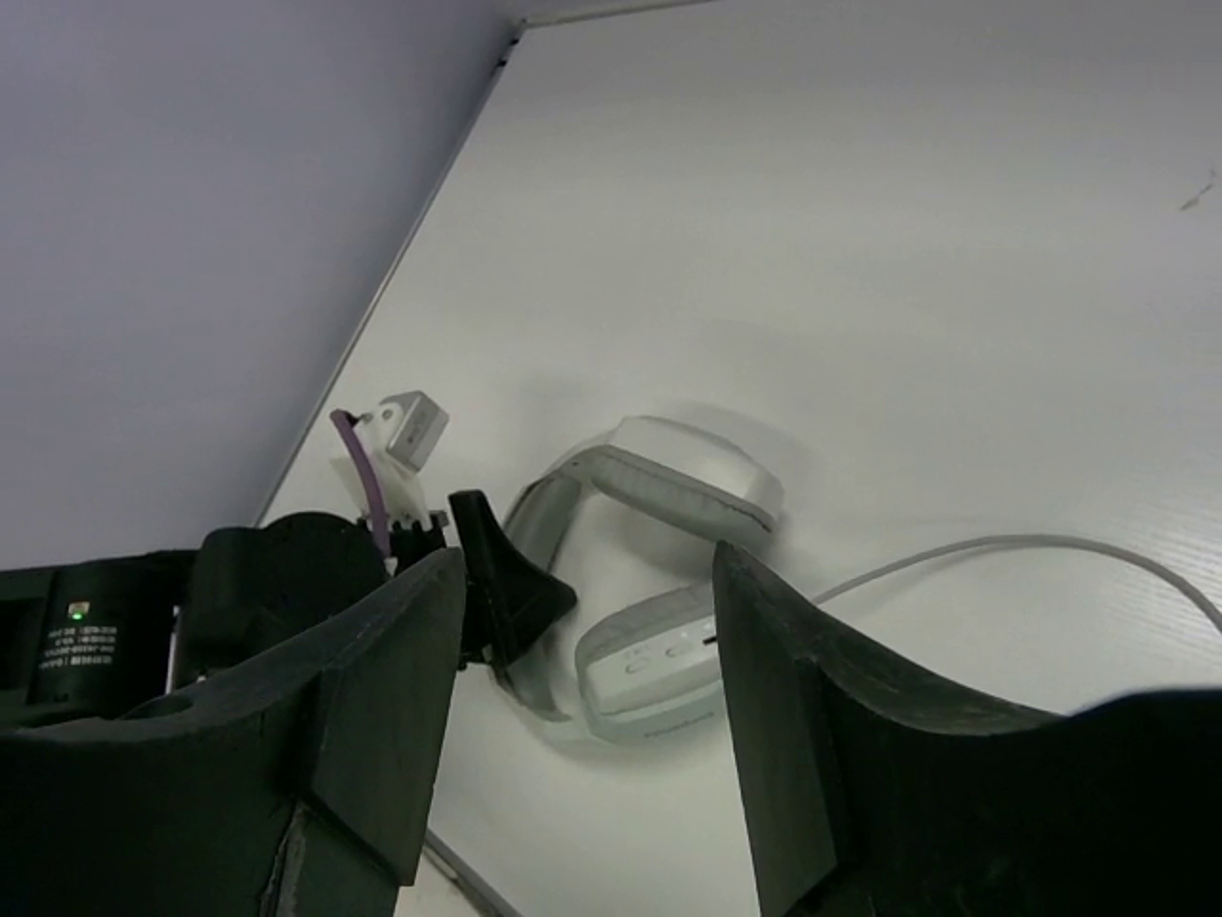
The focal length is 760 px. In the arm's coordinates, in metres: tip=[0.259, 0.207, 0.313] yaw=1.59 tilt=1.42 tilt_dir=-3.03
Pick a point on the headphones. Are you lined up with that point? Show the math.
Headphones: at (646, 660)
Going straight down, the gripper lands at: (921, 753)
Offset right in the image: about -0.097 m
Offset up in the image: about 0.039 m
Image right, in the arm's axes = (cos(yaw), sin(yaw)) = (cos(1.59), sin(1.59)) = (-0.019, 1.000)
Image up, in the arm's axes = (-sin(yaw), cos(yaw)) = (-1.000, -0.019)
Move = offset right * image right + offset up * image up = -0.097 * (-0.019, 1.000) + 0.039 * (-1.000, -0.019) = (-0.037, -0.098) m
New position = tip + move = (0.259, 0.207) + (-0.037, -0.098) = (0.222, 0.109) m
Distance to move = sqrt((-0.037)^2 + (-0.098)^2) = 0.105 m
Lined up (within 0.02 m)? 0.105 >= 0.02, so no
